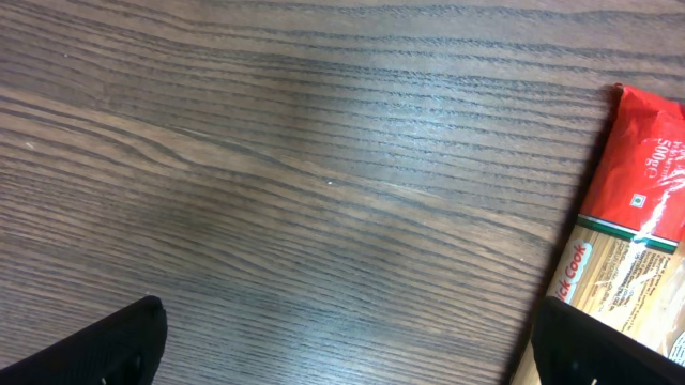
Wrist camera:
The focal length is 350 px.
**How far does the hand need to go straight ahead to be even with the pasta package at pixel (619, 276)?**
I'd say 2.4 inches.

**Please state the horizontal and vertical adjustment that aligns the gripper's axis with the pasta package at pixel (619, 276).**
The sideways and vertical offset from the gripper's axis to the pasta package at pixel (619, 276) is 5.3 inches to the right and 1.5 inches down.

